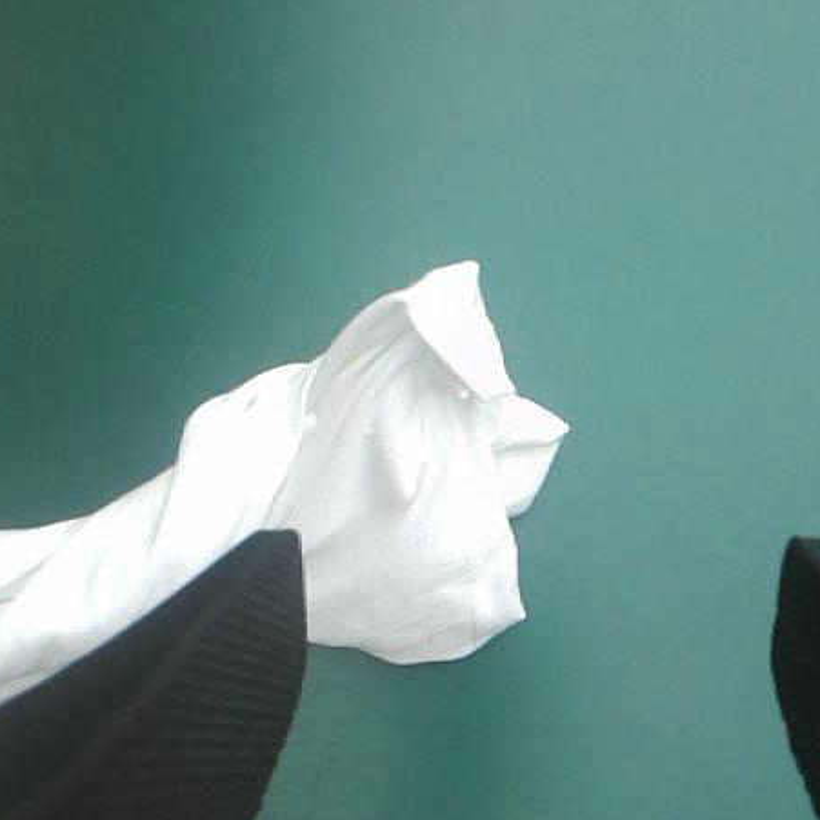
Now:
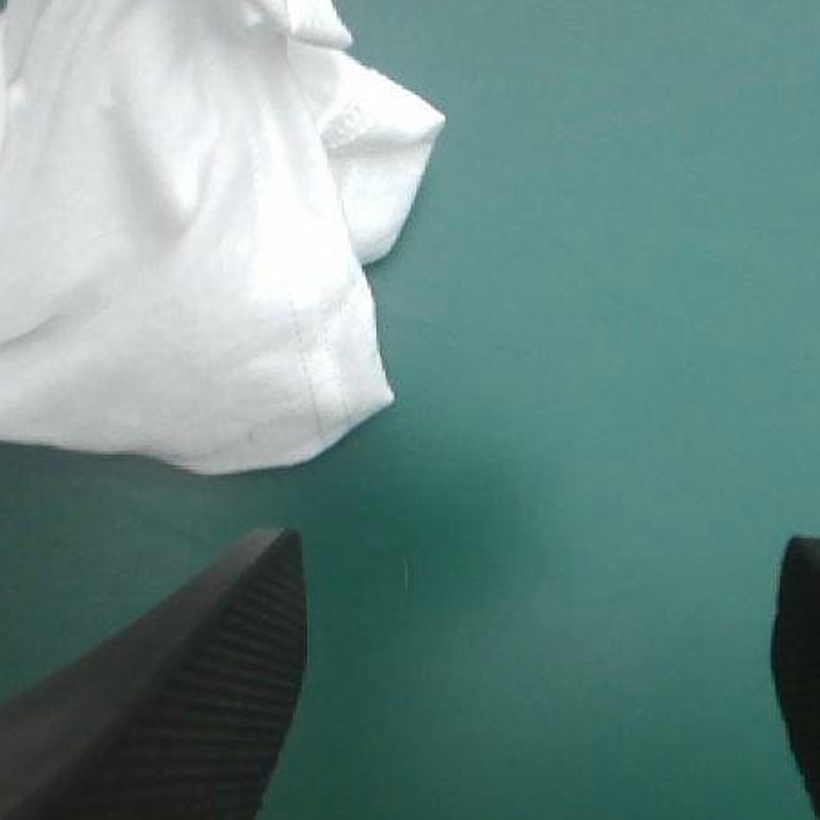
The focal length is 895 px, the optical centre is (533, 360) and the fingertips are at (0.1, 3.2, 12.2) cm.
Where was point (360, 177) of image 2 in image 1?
[512, 464]
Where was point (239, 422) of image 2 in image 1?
[423, 629]
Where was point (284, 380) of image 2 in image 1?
[456, 602]
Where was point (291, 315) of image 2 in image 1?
[465, 560]
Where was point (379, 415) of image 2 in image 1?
[513, 627]
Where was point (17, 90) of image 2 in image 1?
[311, 417]
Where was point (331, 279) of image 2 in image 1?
[492, 536]
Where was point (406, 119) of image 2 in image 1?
[545, 430]
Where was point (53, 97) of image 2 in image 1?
[336, 429]
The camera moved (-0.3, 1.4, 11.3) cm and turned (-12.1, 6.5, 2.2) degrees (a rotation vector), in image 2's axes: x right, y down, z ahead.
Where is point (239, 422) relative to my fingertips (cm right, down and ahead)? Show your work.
Match in image 1: (423, 629)
Lens distortion: small
Without the rotation = (423, 629) rotated by (12.1, -6.5, -2.2) degrees = (331, 441)
Shift in x = 331 − 239 = 92 px
Pixels from centre = 331 − 533 = -202 px
Depth = (focal length × move right − pixels from centre × move ahead) ÷ shift = (895 × (-0.3) − (-202) × 11.3) ÷ 92 = (-268.5 − (-2282.6)) ÷ 92 = 2014.1 ÷ 92 = 21.9 cm
Right of the camera = (x − centre x) × depth ÷ focal length = (239 − 533) × 21.9 ÷ 895 = -7.2 cm
Down from the camera = (y − centre y) × depth ÷ focal length = (422 − 360) × 21.9 ÷ 895 = 1.5 cm
Offset = (right, down, depth) − fingertips = (-7.2, 1.5, 21.9) − (0.1, 3.2, 12.2) = (-7.3, -1.7, 9.7) cm
Is that point where the fingertips would close? no
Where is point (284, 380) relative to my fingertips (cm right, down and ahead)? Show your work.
Match in image 1: (456, 602)
Lens distortion: small
Without the rotation = (456, 602) rotated by (12.1, -6.5, -2.2) degrees = (362, 414)
Shift in x = 362 − 284 = 78 px
Pixels from centre = 362 − 533 = -171 px
Depth = (focal length × move right − pixels from centre × move ahead) ÷ shift = (895 × (-0.3) − (-171) × 11.3) ÷ 78 = (-268.5 − (-1932.3)) ÷ 78 = 1663.8 ÷ 78 = 21.3 cm
Right of the camera = (x − centre x) × depth ÷ focal length = (284 − 533) × 21.3 ÷ 895 = -5.9 cm
Down from the camera = (y − centre y) × depth ÷ focal length = (380 − 360) × 21.3 ÷ 895 = 0.5 cm
Offset = (right, down, depth) − fingertips = (-5.9, 0.5, 21.3) − (0.1, 3.2, 12.2) = (-6.0, -2.7, 9.1) cm
Is that point where the fingertips would close? no
